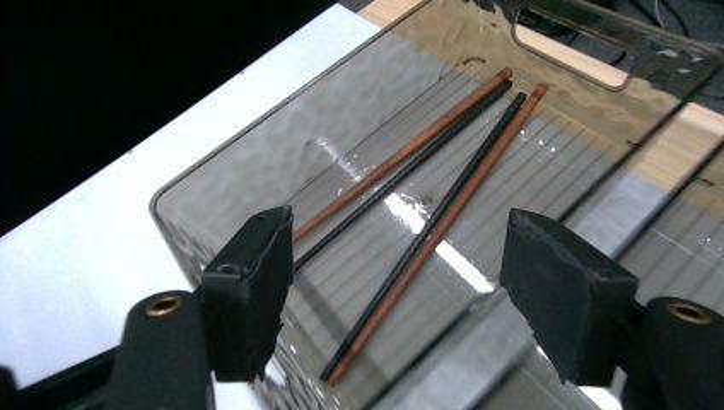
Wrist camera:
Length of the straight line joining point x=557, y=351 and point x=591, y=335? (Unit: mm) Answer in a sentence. The segment joining point x=557, y=351 and point x=591, y=335 has a length of 11 millimeters.
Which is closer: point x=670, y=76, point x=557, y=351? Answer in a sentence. Weighing point x=670, y=76 against point x=557, y=351 for camera distance, the nearer is point x=557, y=351.
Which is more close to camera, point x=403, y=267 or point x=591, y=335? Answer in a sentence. Between point x=403, y=267 and point x=591, y=335, the one that comes first in depth is point x=591, y=335.
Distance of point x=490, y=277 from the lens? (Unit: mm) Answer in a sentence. The depth of point x=490, y=277 is 220 millimeters.
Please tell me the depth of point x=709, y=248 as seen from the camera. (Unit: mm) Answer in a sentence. The range from the camera to point x=709, y=248 is 205 millimeters.
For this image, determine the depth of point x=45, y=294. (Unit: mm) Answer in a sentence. The distance between the lens and point x=45, y=294 is 275 millimeters.
